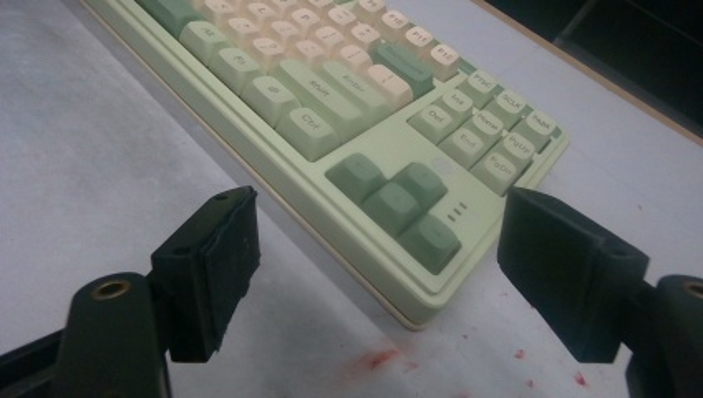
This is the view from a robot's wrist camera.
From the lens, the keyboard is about 13 centimetres away.
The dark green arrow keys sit 14 centimetres from the camera.
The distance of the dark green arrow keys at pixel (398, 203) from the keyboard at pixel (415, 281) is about 3 centimetres.
